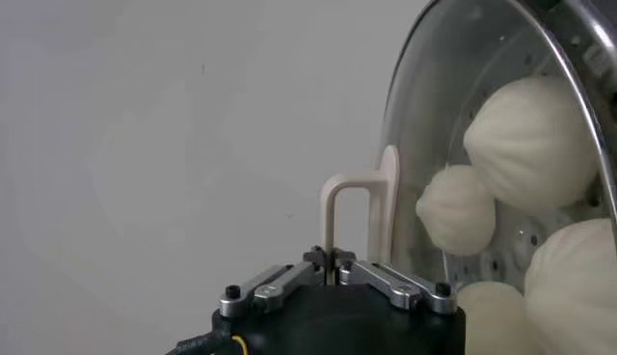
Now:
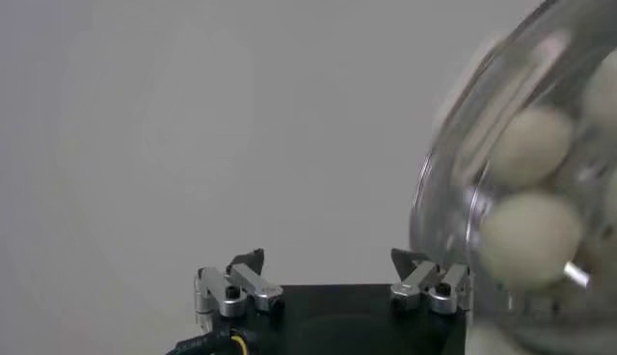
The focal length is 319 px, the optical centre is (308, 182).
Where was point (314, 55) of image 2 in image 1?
[238, 138]
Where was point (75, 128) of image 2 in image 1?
[45, 297]
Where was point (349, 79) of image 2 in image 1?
[283, 146]
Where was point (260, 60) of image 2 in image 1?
[189, 164]
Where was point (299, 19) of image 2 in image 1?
[208, 111]
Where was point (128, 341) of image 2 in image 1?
out of view
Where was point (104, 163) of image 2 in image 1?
[85, 319]
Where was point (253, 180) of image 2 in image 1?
[232, 280]
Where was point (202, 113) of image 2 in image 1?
[157, 235]
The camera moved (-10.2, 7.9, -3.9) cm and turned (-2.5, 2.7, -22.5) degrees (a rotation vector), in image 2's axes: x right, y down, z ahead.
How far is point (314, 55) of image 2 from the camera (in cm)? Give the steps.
Match in image 1: (238, 138)
Lens distortion: small
Without the rotation = (238, 138) rotated by (2.5, -2.7, 22.5) degrees = (247, 97)
Parallax in x = 247 - 314 = -67 px
Pixels from centre = 247 - 308 = -61 px
Depth = (focal length · move right - pixels from centre · move ahead) / parallax = (319 · (-10.2) - (-61) · (-3.9)) / (-67) = (-3253.8 - 237.9) / (-67) = -3491.7 / (-67) = 52.1 cm
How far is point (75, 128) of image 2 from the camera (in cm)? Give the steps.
Match in image 1: (45, 297)
Lens distortion: small
Without the rotation = (45, 297) rotated by (2.5, -2.7, 22.5) degrees = (-2, 171)
Parallax in x = -2 - 75 = -77 px
Pixels from centre = -2 - 308 = -310 px
Depth = (focal length · move right - pixels from centre · move ahead) / parallax = (319 · (-10.2) - (-310) · (-3.9)) / (-77) = (-3253.8 - 1209) / (-77) = -4462.8 / (-77) = 58.0 cm
